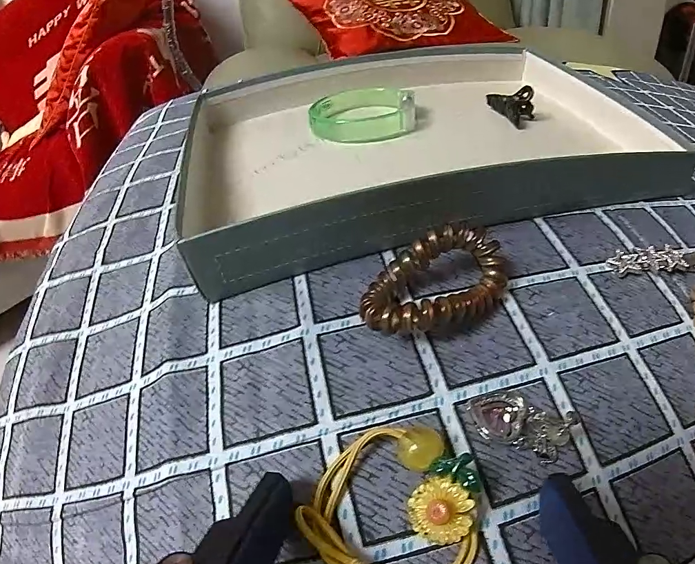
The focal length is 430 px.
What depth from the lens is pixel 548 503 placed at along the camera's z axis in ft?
0.290

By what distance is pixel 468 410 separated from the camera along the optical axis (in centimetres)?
12.6

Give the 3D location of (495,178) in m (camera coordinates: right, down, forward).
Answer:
(0.062, -0.047, 0.173)

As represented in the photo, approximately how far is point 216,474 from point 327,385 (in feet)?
0.159

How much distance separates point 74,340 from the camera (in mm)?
181

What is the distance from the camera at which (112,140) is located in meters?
0.739

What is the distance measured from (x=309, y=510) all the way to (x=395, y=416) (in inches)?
1.62

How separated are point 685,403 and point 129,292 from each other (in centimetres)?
25.3

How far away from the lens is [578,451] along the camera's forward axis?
0.111 m

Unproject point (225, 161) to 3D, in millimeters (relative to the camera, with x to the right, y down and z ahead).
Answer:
(-83, -83, 272)

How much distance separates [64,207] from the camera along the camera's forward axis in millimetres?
776

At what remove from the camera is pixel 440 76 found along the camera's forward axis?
0.339 meters

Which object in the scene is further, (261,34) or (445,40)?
(261,34)

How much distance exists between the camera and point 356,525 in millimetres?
107

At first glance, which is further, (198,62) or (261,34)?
(198,62)

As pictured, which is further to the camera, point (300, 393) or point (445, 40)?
point (445, 40)

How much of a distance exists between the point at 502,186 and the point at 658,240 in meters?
0.093
